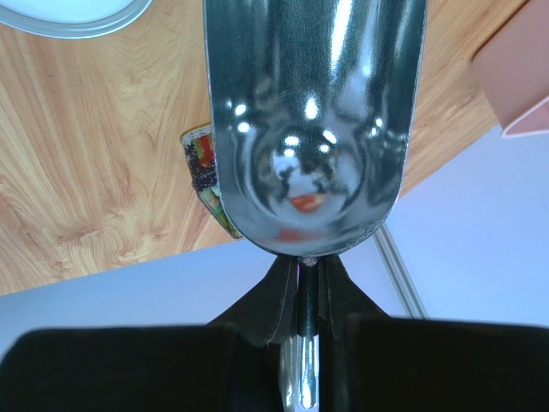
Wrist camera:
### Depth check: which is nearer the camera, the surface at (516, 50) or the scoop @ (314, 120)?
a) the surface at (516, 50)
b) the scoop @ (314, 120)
b

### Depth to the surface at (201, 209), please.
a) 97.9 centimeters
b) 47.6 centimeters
b

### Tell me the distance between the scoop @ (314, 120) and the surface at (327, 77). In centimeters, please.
1.2 centimeters.

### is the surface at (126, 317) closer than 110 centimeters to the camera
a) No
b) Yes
b

